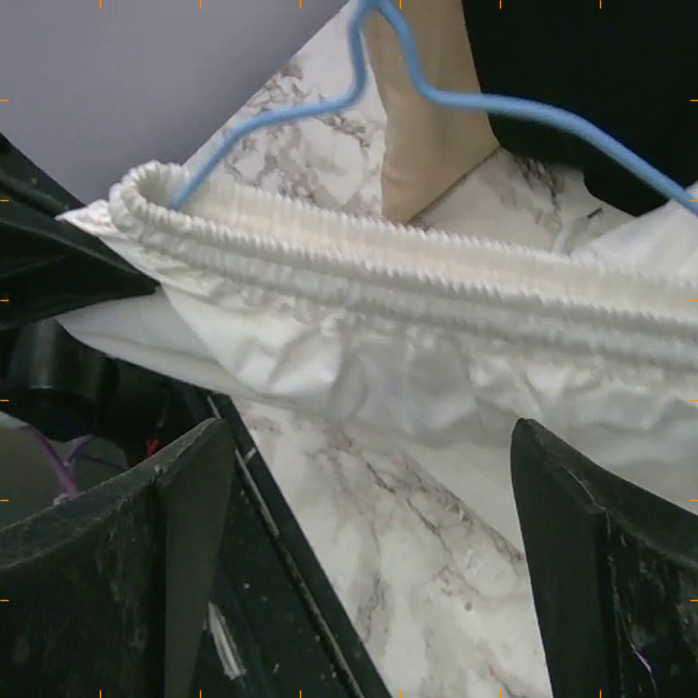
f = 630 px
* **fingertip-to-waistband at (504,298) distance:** 3 inches.
